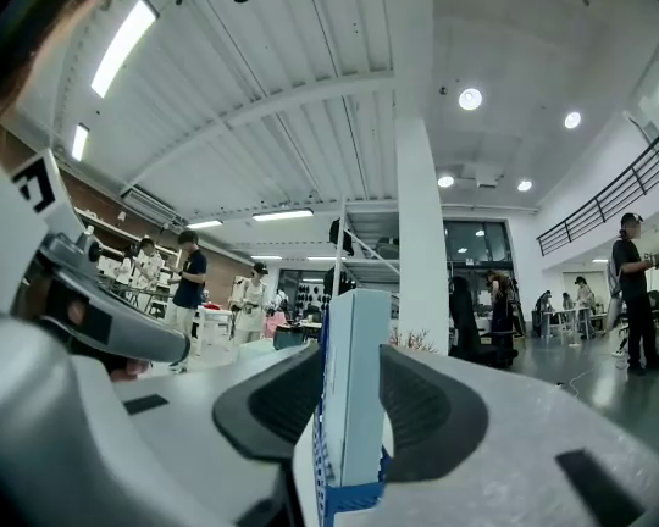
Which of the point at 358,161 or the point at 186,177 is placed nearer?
the point at 358,161

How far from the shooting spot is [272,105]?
4.481 ft

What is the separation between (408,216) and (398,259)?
1.259 feet

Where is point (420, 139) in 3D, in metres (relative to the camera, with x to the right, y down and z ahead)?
(0.689, -0.968, 1.151)

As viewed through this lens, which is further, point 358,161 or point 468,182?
point 468,182

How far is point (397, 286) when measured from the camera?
7.136ft

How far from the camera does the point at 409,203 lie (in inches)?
41.98

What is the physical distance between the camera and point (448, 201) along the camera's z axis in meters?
5.46

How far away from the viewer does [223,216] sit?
13.251 feet

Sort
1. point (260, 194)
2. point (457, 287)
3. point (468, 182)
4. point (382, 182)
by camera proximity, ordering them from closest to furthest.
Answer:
point (457, 287), point (382, 182), point (260, 194), point (468, 182)

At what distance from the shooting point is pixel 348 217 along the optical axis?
5.159ft

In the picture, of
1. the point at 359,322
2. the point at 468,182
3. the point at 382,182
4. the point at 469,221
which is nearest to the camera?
the point at 359,322

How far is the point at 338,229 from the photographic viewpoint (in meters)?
1.48

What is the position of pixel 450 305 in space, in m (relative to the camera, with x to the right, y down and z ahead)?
(1.212, 0.439, 1.601)

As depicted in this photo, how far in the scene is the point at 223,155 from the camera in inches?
89.98

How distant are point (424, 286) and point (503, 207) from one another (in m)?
7.09

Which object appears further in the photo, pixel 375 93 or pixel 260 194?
pixel 260 194

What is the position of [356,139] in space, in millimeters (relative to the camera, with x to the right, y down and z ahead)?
(291, -1429, 1850)

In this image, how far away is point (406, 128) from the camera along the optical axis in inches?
48.20

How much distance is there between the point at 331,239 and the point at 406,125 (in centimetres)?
118.6

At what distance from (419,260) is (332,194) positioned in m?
2.40

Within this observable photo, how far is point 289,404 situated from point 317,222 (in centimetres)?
406.1

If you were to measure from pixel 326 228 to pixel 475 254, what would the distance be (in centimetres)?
527.7
